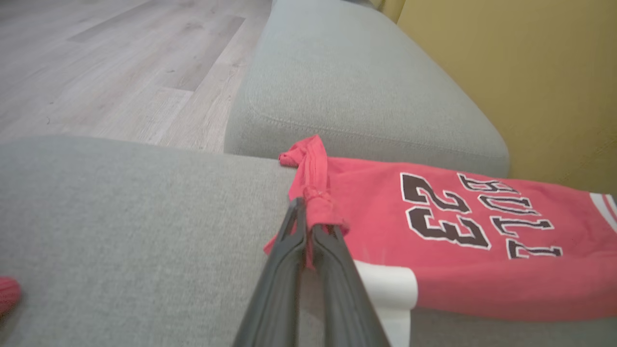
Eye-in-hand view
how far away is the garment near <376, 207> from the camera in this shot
~218mm
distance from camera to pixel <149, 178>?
~205mm
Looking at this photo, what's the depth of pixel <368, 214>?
~210mm
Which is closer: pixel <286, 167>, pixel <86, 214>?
pixel <86, 214>
